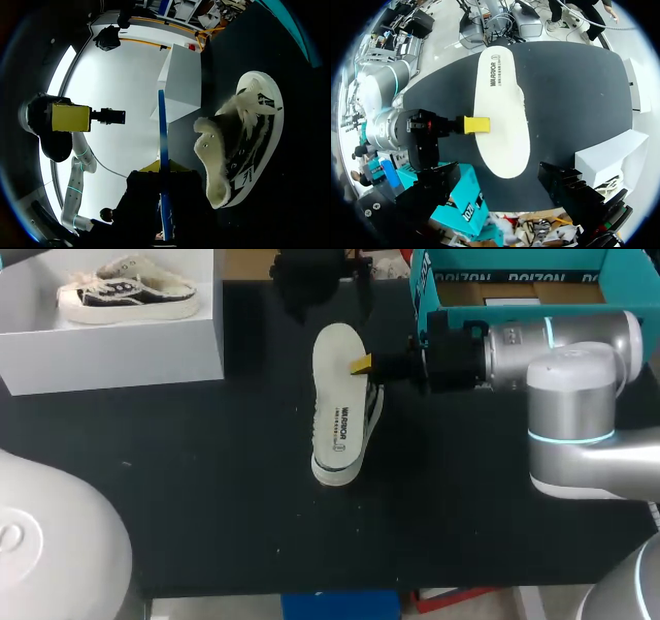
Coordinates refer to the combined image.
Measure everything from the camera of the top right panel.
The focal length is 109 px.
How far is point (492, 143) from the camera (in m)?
0.166
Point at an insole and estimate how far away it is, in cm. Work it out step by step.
Position in the image: (501, 113)
Endpoints: (473, 115), (525, 109)
Apparent size = √((525 − 473)² + (115 − 109)²) = 52 px
Actual size ≈ 8.2 cm
Depth = focal length × actual size ÷ apparent size = 109 × 8.2 ÷ 52 = 17.2 cm
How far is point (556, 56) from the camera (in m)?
0.262
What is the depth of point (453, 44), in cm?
104.9
